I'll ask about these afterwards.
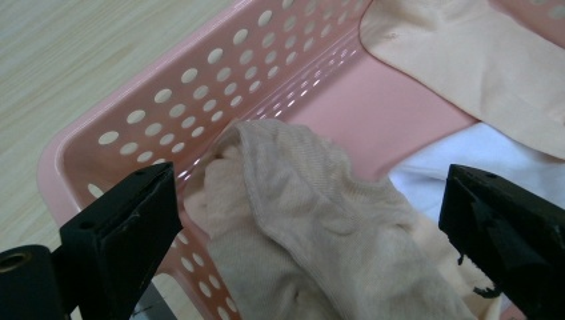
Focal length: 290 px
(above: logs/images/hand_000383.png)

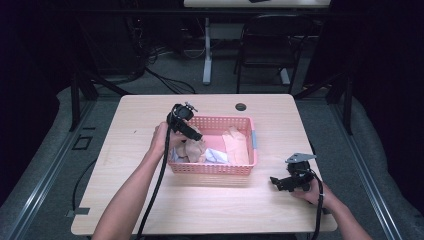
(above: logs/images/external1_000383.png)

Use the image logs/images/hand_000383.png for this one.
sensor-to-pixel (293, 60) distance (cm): 18.6
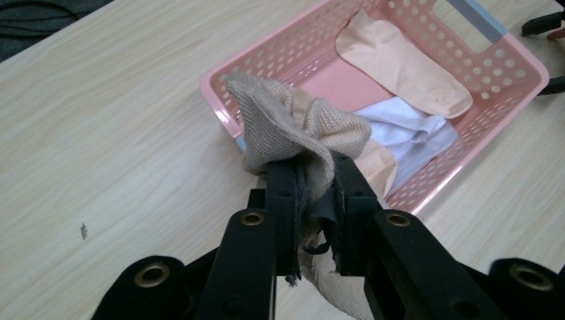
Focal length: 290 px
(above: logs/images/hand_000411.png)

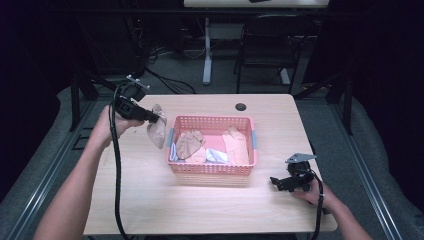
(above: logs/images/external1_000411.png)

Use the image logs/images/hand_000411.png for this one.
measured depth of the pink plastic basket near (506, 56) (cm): 31.1
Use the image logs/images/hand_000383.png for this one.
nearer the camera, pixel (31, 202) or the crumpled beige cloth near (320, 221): crumpled beige cloth near (320, 221)
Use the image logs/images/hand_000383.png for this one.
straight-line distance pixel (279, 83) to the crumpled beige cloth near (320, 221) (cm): 9.6
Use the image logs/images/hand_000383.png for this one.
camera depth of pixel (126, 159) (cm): 14.7
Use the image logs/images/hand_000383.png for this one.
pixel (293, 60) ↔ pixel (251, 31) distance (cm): 5.3
